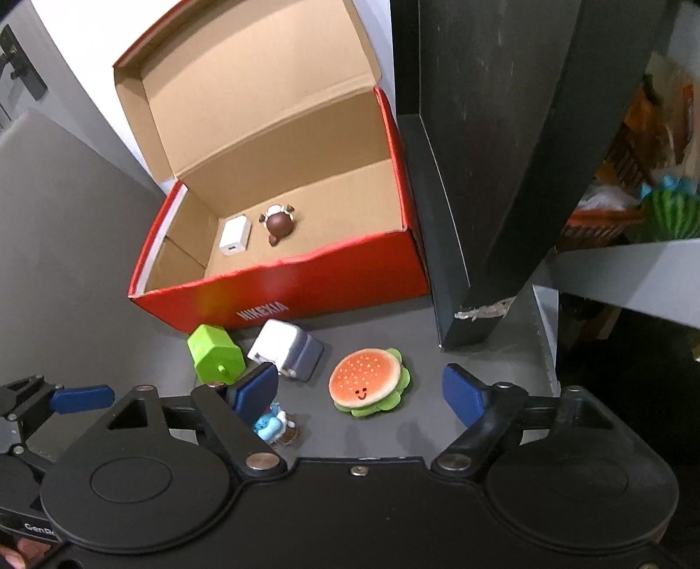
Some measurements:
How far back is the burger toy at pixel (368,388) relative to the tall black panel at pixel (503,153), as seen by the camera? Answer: 56 millimetres
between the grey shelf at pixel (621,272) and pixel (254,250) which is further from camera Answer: pixel (254,250)
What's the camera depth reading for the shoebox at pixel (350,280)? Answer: 267 millimetres
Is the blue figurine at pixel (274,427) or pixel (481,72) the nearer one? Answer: pixel (481,72)
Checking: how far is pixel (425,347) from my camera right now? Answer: 274 millimetres
